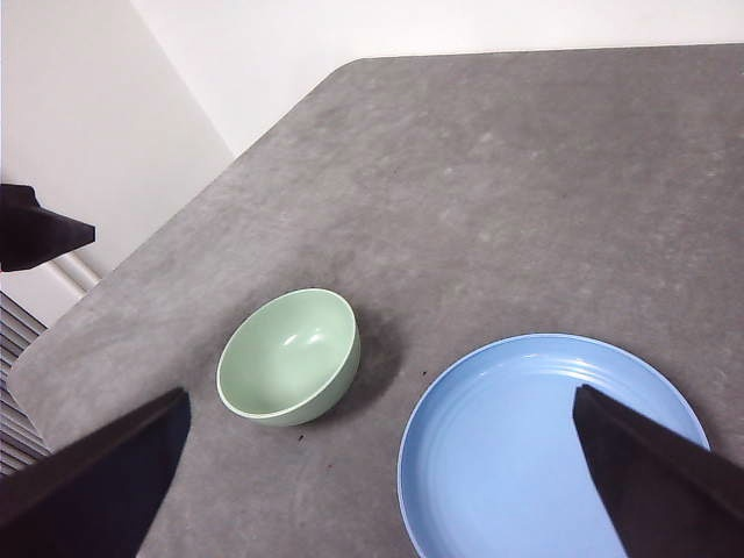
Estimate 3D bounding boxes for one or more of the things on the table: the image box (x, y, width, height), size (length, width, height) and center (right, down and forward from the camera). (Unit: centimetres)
light green bowl: [216, 288, 144, 137]; [14.1, 13.6, 5.3]; [-6.9, 7.5, 49.1] cm

